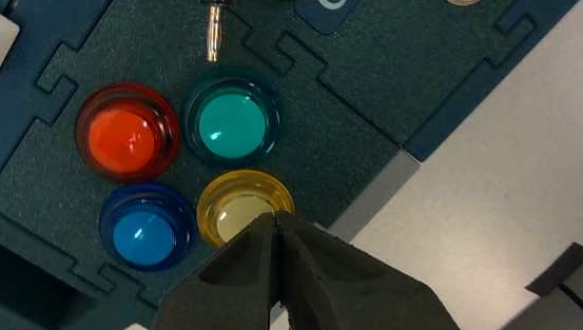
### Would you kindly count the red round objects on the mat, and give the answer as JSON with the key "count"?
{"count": 1}

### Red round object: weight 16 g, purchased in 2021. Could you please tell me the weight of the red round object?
The red round object weighs 16 g.

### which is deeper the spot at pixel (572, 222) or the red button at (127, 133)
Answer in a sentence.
Ranking the spot at pixel (572, 222) and the red button at (127, 133) by depth, the farther comes out as the spot at pixel (572, 222).

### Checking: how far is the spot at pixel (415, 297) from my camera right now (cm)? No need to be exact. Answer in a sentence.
The spot at pixel (415, 297) sits 8 centimeters from the camera.

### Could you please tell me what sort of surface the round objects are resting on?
They are resting on a dark mat made of interlocking, puzzle-like pieces.

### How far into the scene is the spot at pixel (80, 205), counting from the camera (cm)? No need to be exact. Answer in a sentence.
Looking through the camera, the spot at pixel (80, 205) is about 15 centimeters away.

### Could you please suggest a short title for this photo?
Colourful round objects, viewed from above

